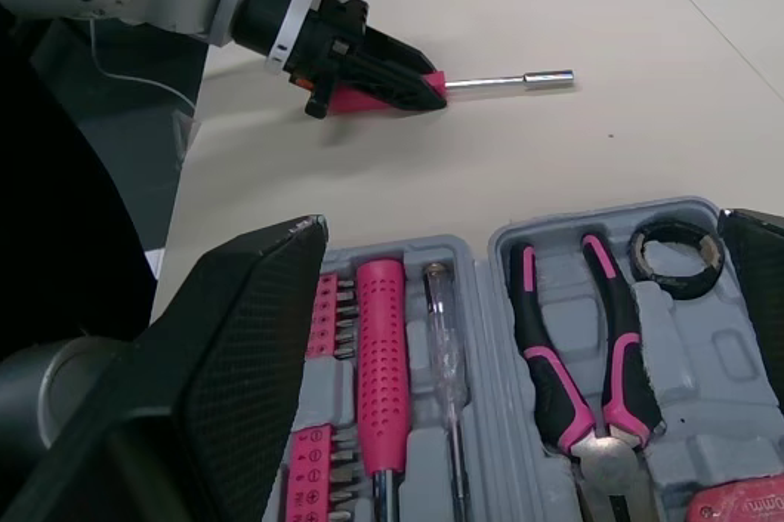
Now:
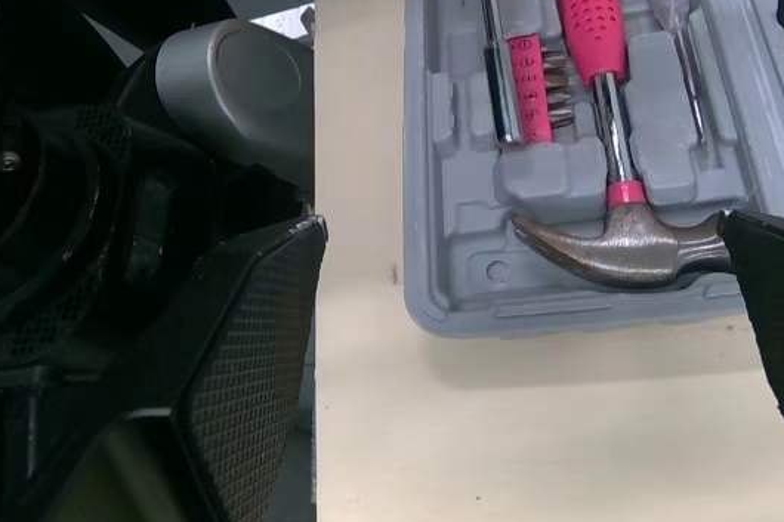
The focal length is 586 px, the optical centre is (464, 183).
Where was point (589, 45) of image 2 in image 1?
[373, 439]
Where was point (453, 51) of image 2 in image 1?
hidden
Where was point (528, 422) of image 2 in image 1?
out of view
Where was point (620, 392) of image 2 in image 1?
out of view
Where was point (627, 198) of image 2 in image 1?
out of view
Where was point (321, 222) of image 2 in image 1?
on the gripper
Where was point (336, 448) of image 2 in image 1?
out of view
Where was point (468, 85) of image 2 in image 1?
hidden
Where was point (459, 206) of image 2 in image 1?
out of view
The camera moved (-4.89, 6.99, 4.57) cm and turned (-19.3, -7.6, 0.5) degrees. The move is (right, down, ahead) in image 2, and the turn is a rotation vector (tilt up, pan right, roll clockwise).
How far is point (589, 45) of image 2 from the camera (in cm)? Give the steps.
In image 1: (373, 439)
Lens distortion: small
Without the rotation = (373, 439) rotated by (19.3, 7.6, -0.5) degrees = (457, 226)
Disparity in y = 226 - 45 = 181 px
Pixels from centre = 226 - 183 = 43 px
Depth = (focal length * move down - pixels from centre * move ahead) / disparity = (586 * 6.99 - 43 * 4.57) / 181 = (4096.14 - 196.51) / 181 = 3899.63 / 181 = 21.5 cm
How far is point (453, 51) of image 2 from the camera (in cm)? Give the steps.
In image 1: hidden, so can't triangulate
Depth ≈ 24.1 cm
